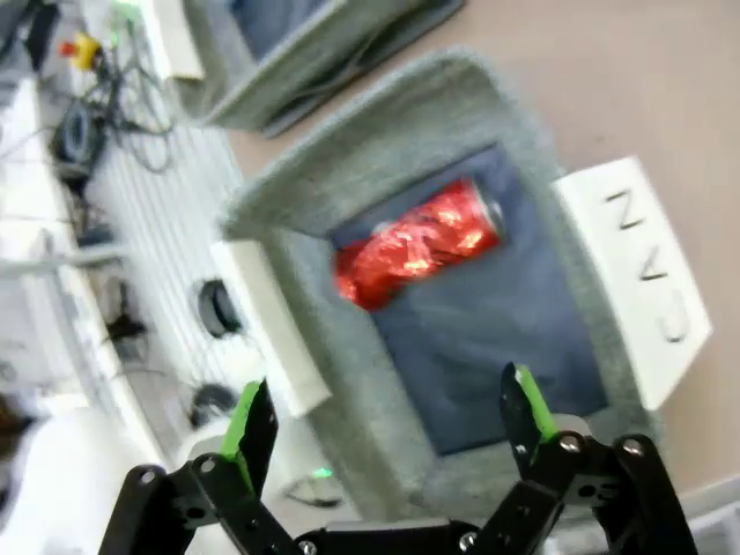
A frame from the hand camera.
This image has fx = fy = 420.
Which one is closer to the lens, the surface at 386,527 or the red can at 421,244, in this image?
the surface at 386,527

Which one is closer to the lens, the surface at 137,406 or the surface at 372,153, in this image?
the surface at 372,153

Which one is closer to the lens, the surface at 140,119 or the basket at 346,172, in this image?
the basket at 346,172

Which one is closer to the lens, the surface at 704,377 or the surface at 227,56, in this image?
the surface at 704,377

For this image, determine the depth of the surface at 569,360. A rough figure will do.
11 inches

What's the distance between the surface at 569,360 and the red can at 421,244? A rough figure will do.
6 inches

